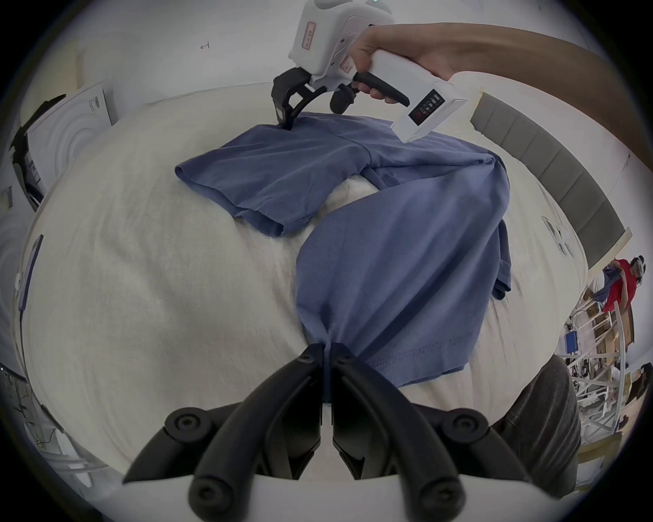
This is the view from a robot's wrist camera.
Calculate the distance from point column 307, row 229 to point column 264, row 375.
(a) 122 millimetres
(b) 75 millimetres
(a)
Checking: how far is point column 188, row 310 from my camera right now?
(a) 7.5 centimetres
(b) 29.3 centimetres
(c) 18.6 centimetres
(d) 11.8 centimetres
(d)
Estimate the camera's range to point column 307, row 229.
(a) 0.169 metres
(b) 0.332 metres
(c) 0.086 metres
(a)
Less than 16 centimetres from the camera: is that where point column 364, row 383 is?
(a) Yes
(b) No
(a)
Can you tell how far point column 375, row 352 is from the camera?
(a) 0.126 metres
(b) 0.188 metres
(a)
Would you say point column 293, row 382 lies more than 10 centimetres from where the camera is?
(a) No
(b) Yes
(a)
